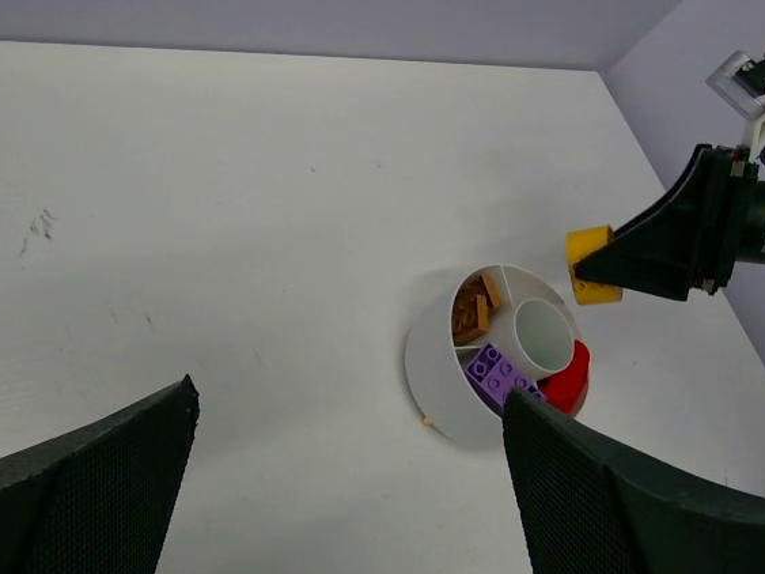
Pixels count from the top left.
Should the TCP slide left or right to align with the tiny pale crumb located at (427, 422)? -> right
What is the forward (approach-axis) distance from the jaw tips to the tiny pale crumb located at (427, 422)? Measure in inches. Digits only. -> 6.2
